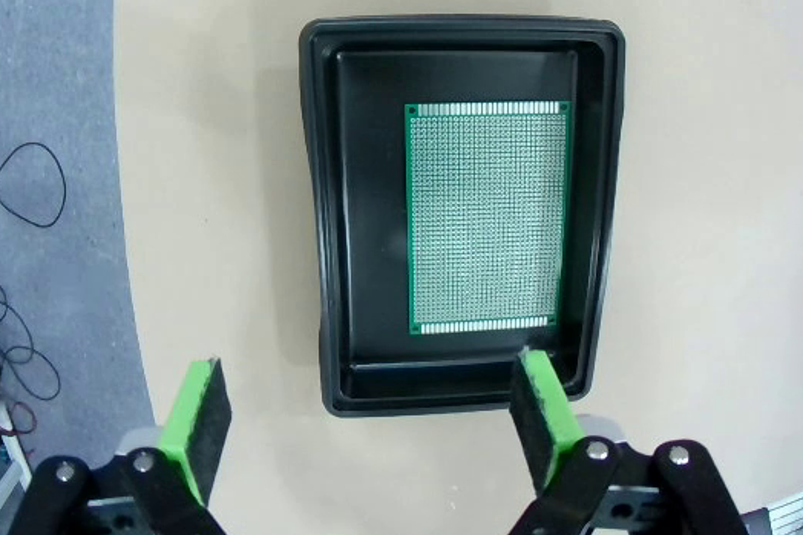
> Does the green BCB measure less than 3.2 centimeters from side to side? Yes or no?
no
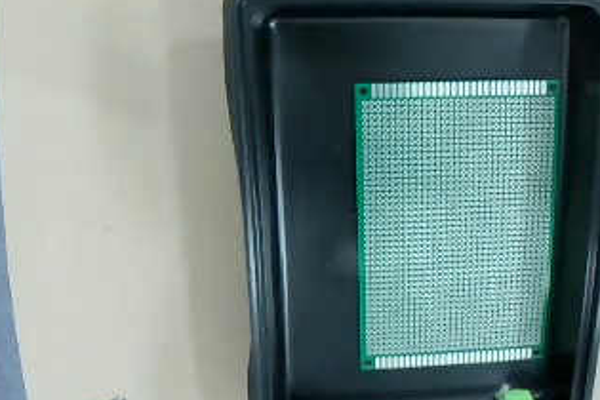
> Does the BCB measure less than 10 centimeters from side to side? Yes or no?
yes
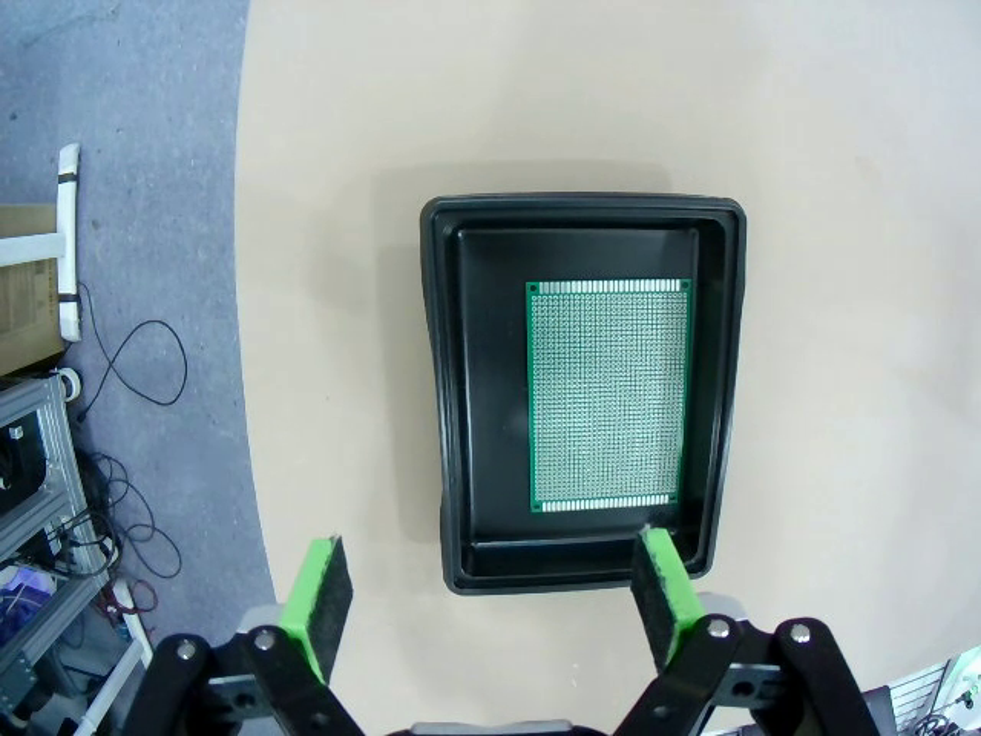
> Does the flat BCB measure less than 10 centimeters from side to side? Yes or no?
yes
